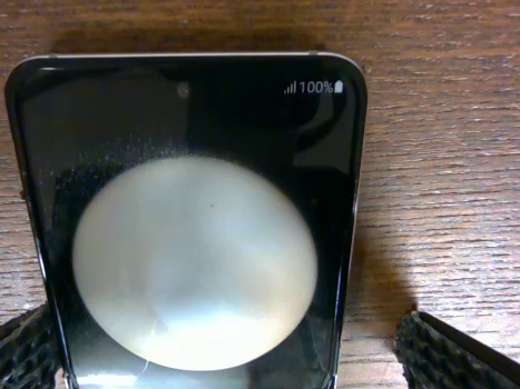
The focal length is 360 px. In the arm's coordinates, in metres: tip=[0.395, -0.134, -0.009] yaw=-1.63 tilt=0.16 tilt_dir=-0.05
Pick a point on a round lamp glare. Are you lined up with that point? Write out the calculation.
Round lamp glare: pixel (194, 261)
Going straight down, the gripper lands at: (236, 328)
Gap right in the image ≈ -0.009 m
Gap up in the image ≈ 0.024 m
Image right, in the arm's axes = (cos(yaw), sin(yaw)) = (cos(-1.63), sin(-1.63)) = (-0.059, -0.998)
Image up, in the arm's axes = (-sin(yaw), cos(yaw)) = (0.998, -0.059)
Move = gap right · image right + gap up · image up = -0.009 · (-0.059, -0.998) + 0.024 · (0.998, -0.059) = (0.024, 0.008) m
Goal = tip + move = (0.395, -0.134) + (0.024, 0.008) = (0.419, -0.126) m
Distance to move = √(0.024² + 0.008²) = 0.025 m
Lined up (within 0.02 m)? 0.025 ≥ 0.02, so no
